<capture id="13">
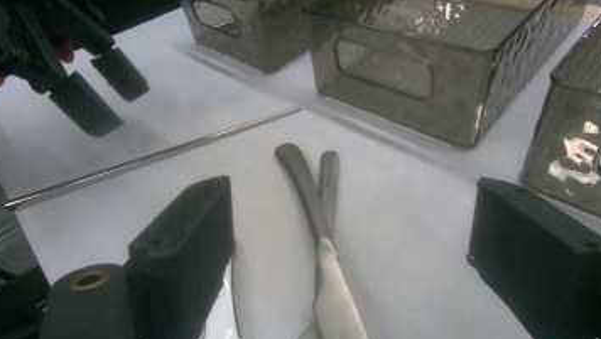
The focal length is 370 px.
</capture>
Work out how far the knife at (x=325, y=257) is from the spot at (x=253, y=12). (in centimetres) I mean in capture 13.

23.9cm.

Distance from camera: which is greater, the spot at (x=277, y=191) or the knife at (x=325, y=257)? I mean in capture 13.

The spot at (x=277, y=191).

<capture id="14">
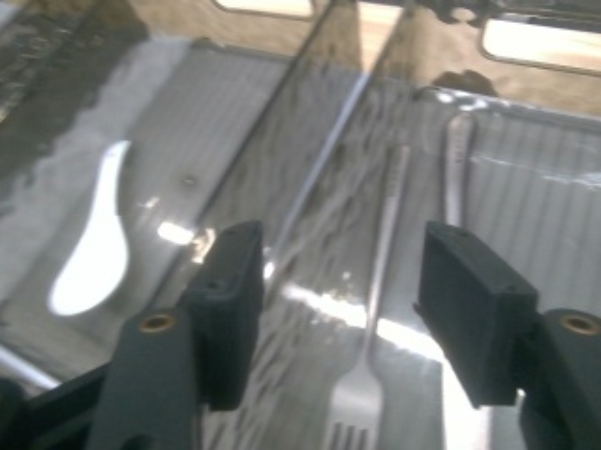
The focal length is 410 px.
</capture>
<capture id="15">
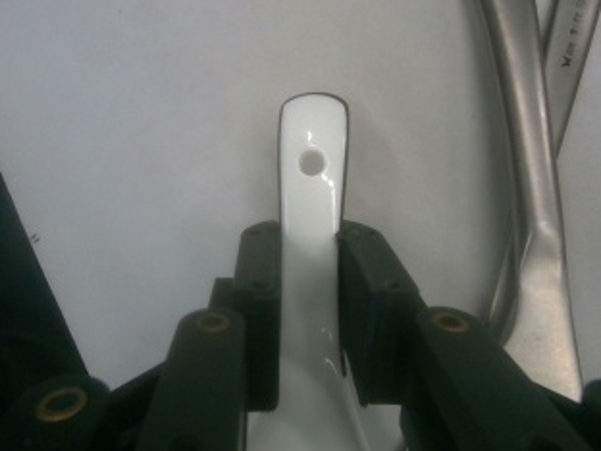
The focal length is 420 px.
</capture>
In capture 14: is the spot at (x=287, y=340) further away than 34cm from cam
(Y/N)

N.

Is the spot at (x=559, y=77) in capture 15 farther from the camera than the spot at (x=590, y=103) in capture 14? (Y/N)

N.

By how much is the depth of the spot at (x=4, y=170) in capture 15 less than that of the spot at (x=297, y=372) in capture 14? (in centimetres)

7.2cm.

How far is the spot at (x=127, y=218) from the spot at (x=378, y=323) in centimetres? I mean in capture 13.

18.5cm.

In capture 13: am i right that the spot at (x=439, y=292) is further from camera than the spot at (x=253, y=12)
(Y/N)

N.

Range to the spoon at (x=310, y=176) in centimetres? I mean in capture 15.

8.5cm.

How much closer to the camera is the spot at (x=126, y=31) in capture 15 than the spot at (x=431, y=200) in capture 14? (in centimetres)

9.4cm.

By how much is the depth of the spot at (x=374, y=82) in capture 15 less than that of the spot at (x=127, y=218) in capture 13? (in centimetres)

13.1cm.

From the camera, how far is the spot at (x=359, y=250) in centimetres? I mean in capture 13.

21.4cm.

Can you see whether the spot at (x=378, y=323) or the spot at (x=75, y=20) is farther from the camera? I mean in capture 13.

The spot at (x=75, y=20).

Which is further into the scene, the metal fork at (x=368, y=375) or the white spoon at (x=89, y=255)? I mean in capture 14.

The white spoon.

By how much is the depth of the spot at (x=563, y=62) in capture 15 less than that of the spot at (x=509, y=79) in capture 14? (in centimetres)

10.8cm.

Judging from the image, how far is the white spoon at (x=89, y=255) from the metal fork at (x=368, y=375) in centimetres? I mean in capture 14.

17.2cm.

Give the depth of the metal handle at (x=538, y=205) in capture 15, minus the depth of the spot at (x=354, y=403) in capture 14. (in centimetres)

-7.3cm.

